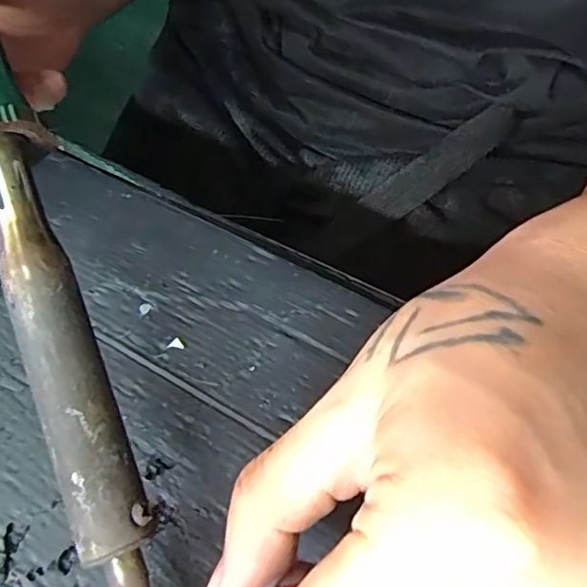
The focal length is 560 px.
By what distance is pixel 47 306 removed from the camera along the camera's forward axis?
5.92 inches

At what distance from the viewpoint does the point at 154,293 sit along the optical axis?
0.23 m

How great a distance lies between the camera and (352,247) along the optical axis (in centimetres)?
35.0

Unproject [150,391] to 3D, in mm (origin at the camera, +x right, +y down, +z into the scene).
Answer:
(-55, 37, 216)

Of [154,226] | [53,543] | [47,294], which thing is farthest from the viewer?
[154,226]

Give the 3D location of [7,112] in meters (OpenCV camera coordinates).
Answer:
(-0.083, -0.052, 0.154)

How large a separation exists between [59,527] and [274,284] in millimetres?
116

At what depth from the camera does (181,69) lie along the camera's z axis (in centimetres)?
38.2

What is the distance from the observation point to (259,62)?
0.37 m

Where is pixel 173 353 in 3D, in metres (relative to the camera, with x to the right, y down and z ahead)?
(-0.047, 0.023, 0.222)

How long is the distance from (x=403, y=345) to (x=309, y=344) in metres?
0.09

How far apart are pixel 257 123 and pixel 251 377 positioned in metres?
0.21

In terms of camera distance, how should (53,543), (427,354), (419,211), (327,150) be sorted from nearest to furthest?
1. (427,354)
2. (53,543)
3. (419,211)
4. (327,150)

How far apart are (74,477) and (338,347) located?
0.11m

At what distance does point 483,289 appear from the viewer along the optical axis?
13.7cm

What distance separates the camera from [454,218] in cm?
34.1

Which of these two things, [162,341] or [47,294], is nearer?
[47,294]

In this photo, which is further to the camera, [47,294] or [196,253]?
[196,253]

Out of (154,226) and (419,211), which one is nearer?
(154,226)

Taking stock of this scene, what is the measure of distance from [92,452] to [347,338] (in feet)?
0.36

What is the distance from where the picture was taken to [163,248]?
0.795 ft

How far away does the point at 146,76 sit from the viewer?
0.41 metres

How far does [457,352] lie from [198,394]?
0.12 metres
